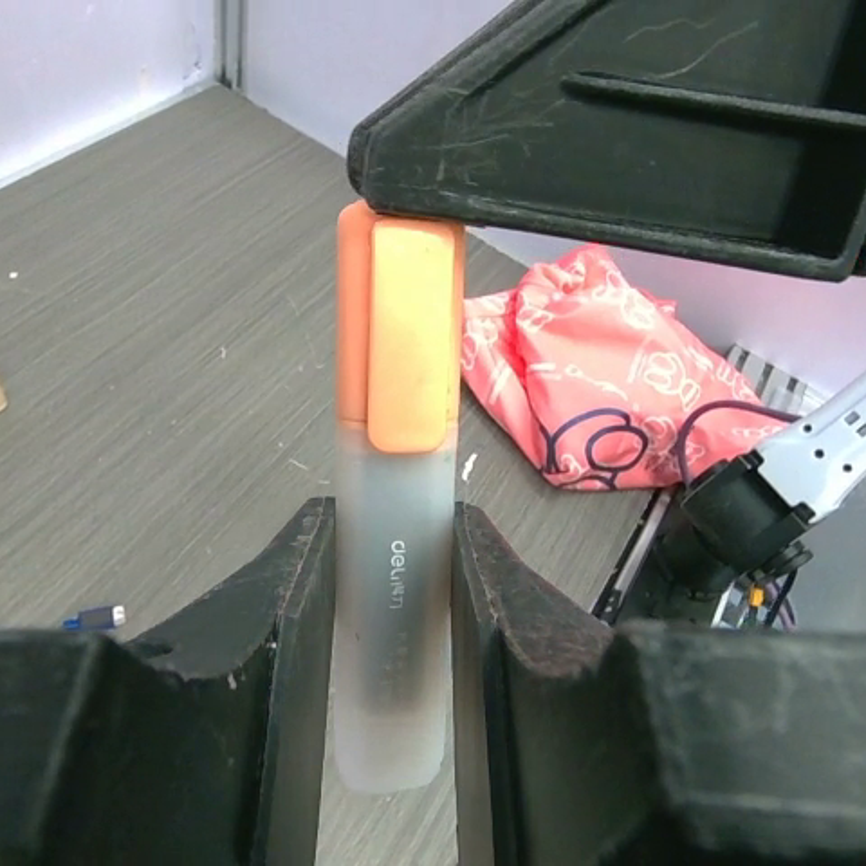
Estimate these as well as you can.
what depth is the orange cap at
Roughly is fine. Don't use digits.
twelve centimetres
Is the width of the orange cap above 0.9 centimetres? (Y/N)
Y
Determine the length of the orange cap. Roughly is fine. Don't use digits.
four centimetres
